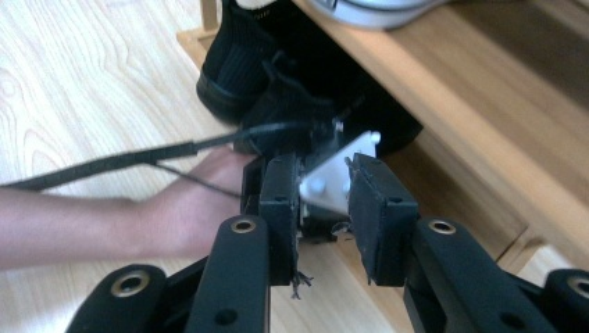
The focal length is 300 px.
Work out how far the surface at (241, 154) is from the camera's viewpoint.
I'd estimate 0.227 m.

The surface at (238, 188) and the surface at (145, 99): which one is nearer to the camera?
Should be the surface at (238, 188).

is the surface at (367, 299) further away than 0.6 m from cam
No

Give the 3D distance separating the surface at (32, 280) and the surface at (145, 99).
About 0.202 m.

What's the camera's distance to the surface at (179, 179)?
Roughly 0.232 m.

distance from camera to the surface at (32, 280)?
That's 0.238 m.

